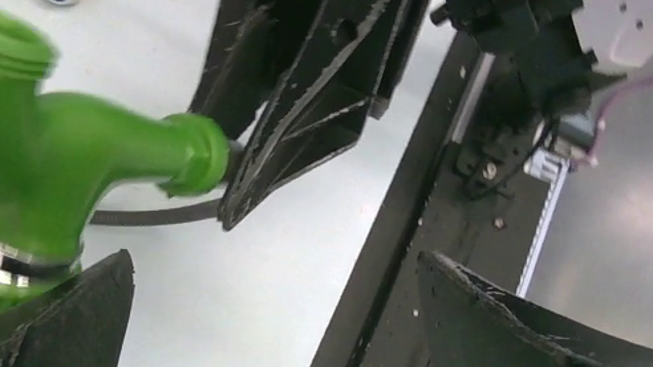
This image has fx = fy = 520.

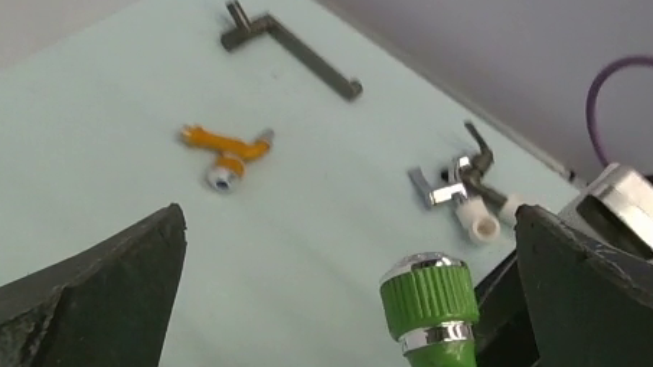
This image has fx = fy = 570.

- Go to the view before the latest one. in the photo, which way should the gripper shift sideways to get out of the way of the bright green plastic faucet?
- right
